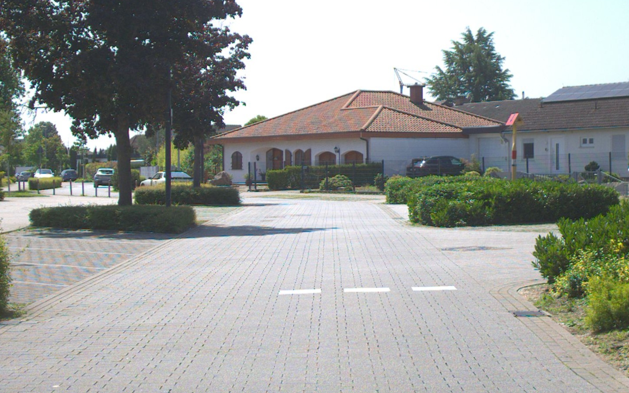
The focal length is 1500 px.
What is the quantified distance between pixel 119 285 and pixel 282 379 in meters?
8.71

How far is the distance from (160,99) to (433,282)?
18.7m

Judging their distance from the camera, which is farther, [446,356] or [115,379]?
[446,356]

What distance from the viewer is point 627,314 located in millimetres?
12580

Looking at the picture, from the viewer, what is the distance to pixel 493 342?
12.5m

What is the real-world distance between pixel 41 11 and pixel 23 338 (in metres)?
22.4

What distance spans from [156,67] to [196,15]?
3630 mm

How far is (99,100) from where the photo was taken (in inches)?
1440

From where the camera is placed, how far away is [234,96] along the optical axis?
5995 cm

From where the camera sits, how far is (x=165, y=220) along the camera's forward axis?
3387 cm

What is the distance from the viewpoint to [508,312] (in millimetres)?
14601

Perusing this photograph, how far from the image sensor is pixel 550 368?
11103 millimetres

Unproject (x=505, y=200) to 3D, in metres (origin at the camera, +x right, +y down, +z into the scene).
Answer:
(4.36, 0.09, 34.05)

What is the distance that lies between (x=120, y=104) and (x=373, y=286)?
18764 mm

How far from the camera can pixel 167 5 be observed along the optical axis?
1408 inches

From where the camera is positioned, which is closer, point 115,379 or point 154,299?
point 115,379

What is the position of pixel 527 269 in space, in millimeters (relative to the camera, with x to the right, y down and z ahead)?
(2779, 949, 19538)

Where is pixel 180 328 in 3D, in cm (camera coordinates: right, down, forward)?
(-123, 122, 1387)

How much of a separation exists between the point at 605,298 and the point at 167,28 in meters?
22.7

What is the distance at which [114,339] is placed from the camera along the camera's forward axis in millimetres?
13139

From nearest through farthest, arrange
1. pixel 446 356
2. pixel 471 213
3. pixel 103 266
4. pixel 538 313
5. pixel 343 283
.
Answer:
pixel 446 356, pixel 538 313, pixel 343 283, pixel 103 266, pixel 471 213

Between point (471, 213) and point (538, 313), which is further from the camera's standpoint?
point (471, 213)

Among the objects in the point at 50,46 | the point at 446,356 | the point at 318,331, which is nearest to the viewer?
the point at 446,356
